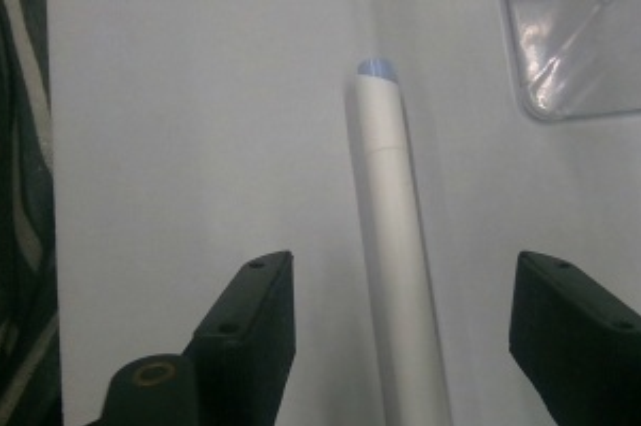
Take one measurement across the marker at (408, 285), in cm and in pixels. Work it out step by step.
Real span ≈ 1.7 cm
Edge pixels: (372, 290), (429, 283)
Span in pixels = √((429 - 372)² + (290 - 283)²) = 57 px
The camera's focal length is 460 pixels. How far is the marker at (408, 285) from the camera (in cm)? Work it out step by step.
Distance = focal length × real span / span in pixels = 460 × 1.7 / 57 = 13.7 cm
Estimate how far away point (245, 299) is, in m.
0.077
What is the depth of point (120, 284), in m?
0.136
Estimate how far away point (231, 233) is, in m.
0.139
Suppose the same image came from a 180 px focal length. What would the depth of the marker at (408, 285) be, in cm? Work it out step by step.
Distance = focal length × real span / span in pixels = 180 × 1.7 / 57 = 5.4 cm
